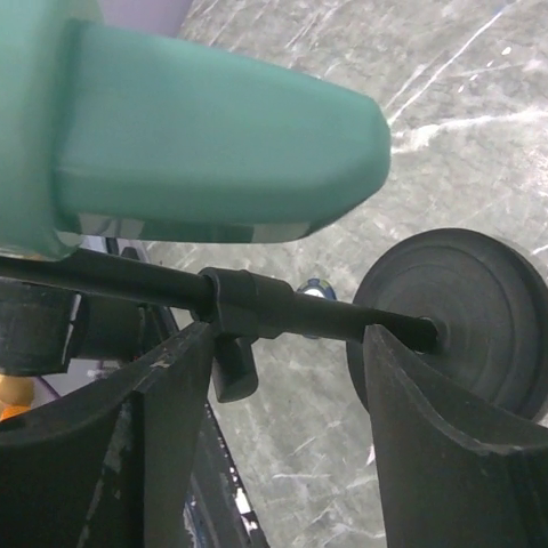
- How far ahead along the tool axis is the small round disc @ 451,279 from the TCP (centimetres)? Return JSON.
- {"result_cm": 8.1}
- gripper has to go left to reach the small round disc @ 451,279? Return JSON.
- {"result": false}
